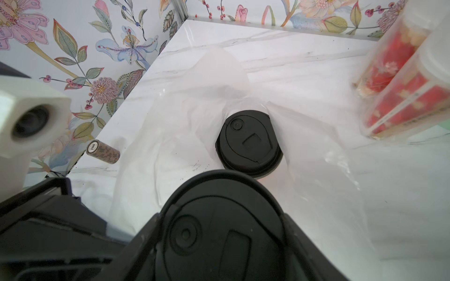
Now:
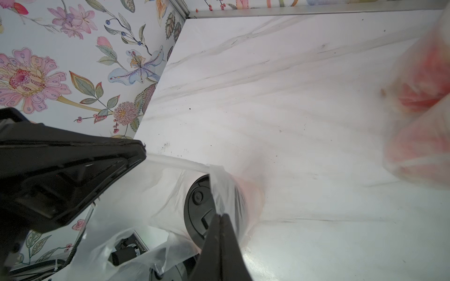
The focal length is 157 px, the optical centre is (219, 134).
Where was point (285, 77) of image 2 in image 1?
[280, 71]
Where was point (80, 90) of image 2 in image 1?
[60, 45]
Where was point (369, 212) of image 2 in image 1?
[356, 168]
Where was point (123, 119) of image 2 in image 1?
[100, 96]
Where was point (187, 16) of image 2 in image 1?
[185, 18]
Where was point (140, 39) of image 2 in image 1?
[138, 21]
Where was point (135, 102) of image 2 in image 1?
[118, 82]
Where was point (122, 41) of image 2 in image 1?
[121, 14]
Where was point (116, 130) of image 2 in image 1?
[88, 106]
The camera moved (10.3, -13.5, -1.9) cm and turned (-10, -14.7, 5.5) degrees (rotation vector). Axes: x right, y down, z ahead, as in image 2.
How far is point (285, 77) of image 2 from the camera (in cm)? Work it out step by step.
Match in image 1: (280, 71)
Lens distortion: small
Without the rotation = (280, 71) rotated by (10, 14.7, -5.5) degrees = (333, 13)
Disparity in y = 13 − 77 = -64 px
Pixels from centre = 13 − 134 = -121 px
Depth = (focal length × move down − pixels from centre × move ahead) ÷ disparity = (157 × (-13.5) − (-121) × (-1.9)) ÷ (-64) = (-2119.5 − 229.9) ÷ (-64) = -2349.4 ÷ (-64) = 36.7 cm
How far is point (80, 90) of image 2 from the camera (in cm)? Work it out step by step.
Match in image 1: (60, 45)
Lens distortion: small, but non-square pixels can throw off triangulation
Depth ≈ 49.4 cm
